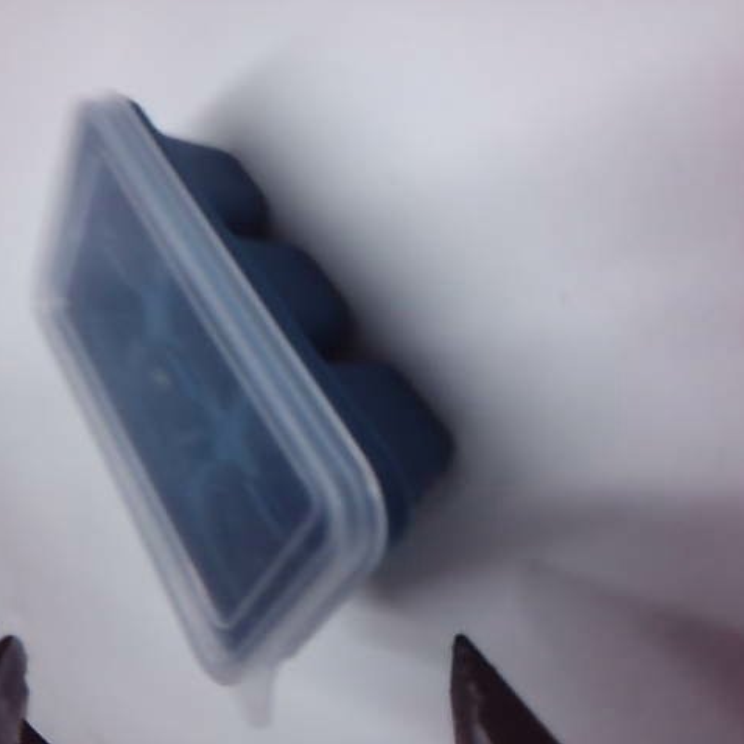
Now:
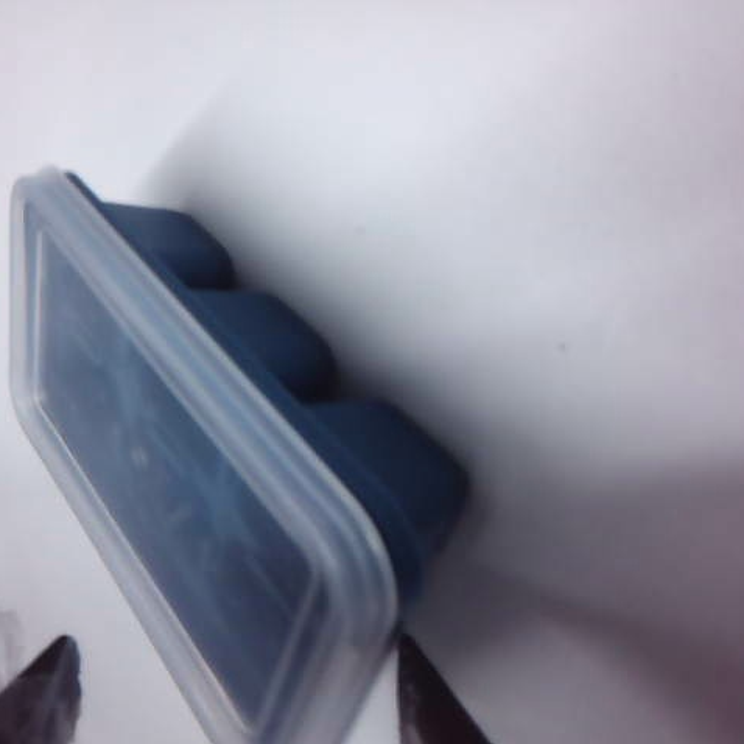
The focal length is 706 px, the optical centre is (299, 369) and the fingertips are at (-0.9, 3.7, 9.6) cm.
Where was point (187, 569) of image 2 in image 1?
[188, 485]
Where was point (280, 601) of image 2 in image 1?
[272, 524]
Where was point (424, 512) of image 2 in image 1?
[417, 471]
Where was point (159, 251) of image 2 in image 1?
[208, 191]
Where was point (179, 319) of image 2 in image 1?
[222, 261]
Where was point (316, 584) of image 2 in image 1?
[316, 518]
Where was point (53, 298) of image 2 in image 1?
[96, 215]
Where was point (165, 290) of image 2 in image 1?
[211, 230]
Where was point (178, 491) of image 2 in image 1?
[192, 414]
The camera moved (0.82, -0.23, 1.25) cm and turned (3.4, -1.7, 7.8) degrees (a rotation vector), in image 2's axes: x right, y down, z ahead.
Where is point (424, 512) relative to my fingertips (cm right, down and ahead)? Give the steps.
Same point in image 1: (417, 471)
Lens distortion: small
Corrected for the turn = (417, 471) rotated by (-3.4, 1.7, -7.8) degrees = (456, 496)
Disparity in x = 456 − 424 = 32 px
Pixels from centre = 456 − 299 = 157 px
Depth = (focal length × move right − pixels from centre × move ahead) / disparity = (706 × 0.82 − 157 × 1.25) / 32 = (578.92 − 196.25) / 32 = 382.67 / 32 = 12.0 cm
Right of the camera = (x − centre x) × depth / focal length = (424 − 299) × 12.0 / 706 = 2.1 cm
Down from the camera = (y − centre y) × depth / focal length = (512 − 369) × 12.0 / 706 = 2.4 cm
From the fingertips = (right, down, depth) − fingertips = (2.1, 2.4, 12.0) − (-0.9, 3.7, 9.6) = (3.0, -1.3, 2.4) cm
If I closed now, would that point be between the fingertips? no
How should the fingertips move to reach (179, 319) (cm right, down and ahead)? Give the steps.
Same point in image 1: (222, 261)
Lens distortion: small
Corrected for the turn = (222, 261) rotated by (-3.4, 1.7, -7.8) degrees = (233, 314)
Disparity in x = 233 − 179 = 54 px
Pixels from centre = 233 − 299 = -66 px
Depth = (focal length × move right − pixels from centre × move ahead) / disparity = (706 × 0.82 − (-66) × 1.25) / 54 = (578.92 − (-82.5)) / 54 = 661.42 / 54 = 12.2 cm
Right of the camera = (x − centre x) × depth / focal length = (179 − 299) × 12.2 / 706 = -2.1 cm
Down from the camera = (y − centre y) × depth / focal length = (319 − 369) × 12.2 / 706 = -0.9 cm
From the fingertips = (right, down, depth) − fingertips = (-2.1, -0.9, 12.2) − (-0.9, 3.7, 9.6) = (-1.2, -4.6, 2.6) cm
If I closed now, would that point be between the fingertips? no
